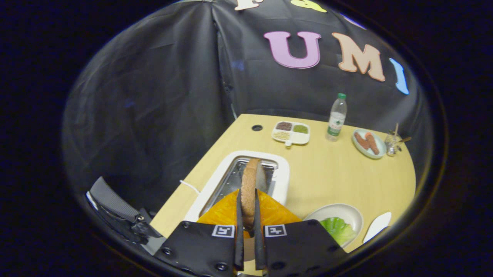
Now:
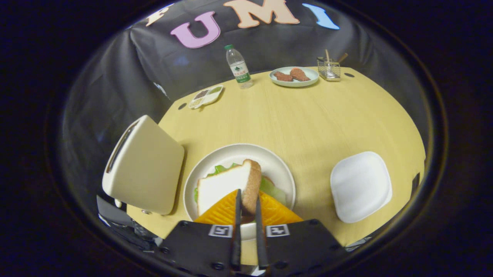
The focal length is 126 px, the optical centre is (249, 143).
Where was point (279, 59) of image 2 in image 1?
[355, 112]
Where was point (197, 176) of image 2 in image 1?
hidden
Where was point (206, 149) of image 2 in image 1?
[304, 202]
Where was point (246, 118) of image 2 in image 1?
[338, 180]
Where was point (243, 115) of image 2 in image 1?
[335, 175]
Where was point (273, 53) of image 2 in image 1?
[353, 107]
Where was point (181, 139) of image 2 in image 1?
hidden
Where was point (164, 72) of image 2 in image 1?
[244, 78]
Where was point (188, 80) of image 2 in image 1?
[266, 98]
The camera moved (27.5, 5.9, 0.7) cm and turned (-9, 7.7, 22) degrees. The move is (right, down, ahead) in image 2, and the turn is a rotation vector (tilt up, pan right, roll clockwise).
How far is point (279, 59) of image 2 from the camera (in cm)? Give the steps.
Same point in image 1: (355, 112)
Lens distortion: too large to triangulate
Estimated depth ≈ 59.2 cm
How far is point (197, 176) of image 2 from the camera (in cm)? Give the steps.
Same point in image 1: hidden, so can't triangulate
Estimated depth ≈ 25.2 cm
